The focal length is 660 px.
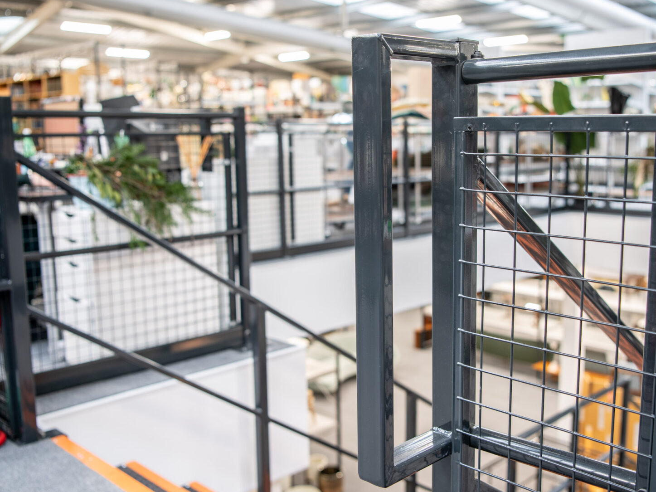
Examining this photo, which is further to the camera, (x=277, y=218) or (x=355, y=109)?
(x=277, y=218)

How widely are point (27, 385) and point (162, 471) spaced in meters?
1.01

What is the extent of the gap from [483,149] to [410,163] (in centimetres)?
813

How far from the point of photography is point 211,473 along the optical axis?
353 centimetres

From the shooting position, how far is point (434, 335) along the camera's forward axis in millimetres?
1121

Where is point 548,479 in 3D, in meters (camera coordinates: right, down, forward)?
(2.70, 2.86, 7.91)

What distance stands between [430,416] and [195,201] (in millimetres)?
7139

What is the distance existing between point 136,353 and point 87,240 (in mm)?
647

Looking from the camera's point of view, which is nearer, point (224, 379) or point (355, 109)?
point (355, 109)

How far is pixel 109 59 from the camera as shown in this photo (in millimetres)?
15362

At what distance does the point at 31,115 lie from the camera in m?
2.88

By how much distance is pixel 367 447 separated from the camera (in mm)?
1018

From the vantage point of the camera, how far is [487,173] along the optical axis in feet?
3.44

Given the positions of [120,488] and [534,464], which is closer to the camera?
[534,464]

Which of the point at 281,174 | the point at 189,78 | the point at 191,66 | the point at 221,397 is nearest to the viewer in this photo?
the point at 221,397

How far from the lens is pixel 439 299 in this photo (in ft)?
3.56

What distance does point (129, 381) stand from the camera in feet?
11.4

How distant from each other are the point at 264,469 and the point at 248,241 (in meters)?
1.23

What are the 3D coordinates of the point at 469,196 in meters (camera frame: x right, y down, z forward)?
(0.23, -0.08, 1.04)

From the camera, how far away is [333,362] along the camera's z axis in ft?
32.4

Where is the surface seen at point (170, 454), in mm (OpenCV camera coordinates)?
(-802, 1065, 3413)

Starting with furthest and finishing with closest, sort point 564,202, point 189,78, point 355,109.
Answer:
point 189,78
point 564,202
point 355,109

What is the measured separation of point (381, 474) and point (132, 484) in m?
1.63
